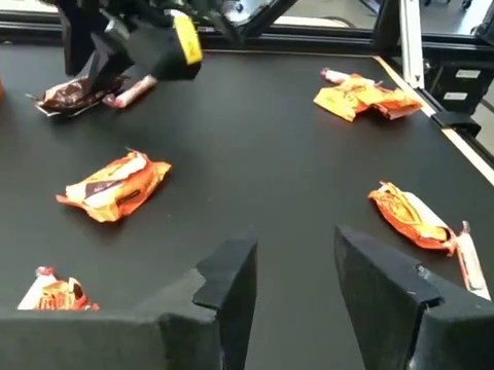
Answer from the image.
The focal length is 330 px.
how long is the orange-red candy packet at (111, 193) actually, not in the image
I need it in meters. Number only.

0.074

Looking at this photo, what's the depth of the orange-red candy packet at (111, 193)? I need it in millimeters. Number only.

236

